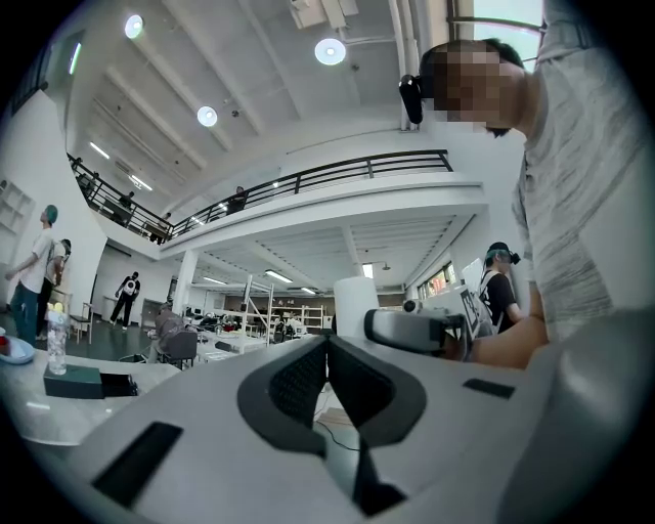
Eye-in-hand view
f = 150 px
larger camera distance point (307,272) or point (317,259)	point (307,272)
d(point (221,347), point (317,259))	3.1 m
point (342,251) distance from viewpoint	3.4 m
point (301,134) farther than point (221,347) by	0.5 m
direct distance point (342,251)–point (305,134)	3.1 m
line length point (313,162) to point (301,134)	1.3 m
